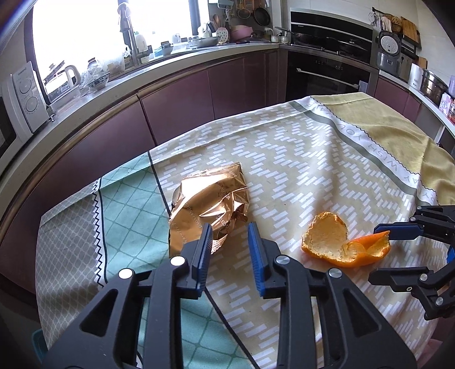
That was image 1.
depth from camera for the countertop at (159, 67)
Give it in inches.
About 17.0 in.

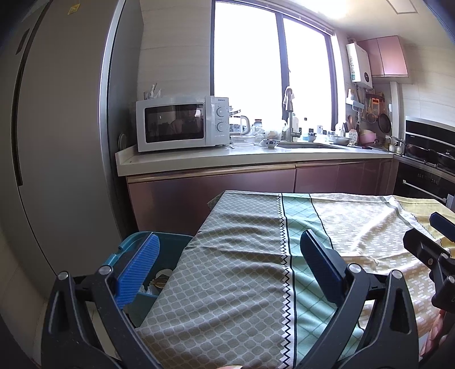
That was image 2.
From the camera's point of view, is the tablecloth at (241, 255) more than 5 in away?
Yep.

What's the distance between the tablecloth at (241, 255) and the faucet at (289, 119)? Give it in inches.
About 48.8 in.

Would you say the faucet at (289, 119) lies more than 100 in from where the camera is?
Nope.

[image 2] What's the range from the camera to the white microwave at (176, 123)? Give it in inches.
About 29.4 in.

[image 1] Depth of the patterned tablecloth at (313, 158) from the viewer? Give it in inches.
About 8.1 in.

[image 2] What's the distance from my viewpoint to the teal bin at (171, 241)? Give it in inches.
About 15.6 in.

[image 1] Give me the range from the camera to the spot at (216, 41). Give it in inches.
About 38.9 in.

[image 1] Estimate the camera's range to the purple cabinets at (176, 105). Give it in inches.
About 22.1 in.

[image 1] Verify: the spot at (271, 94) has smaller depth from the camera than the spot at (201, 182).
Nope.

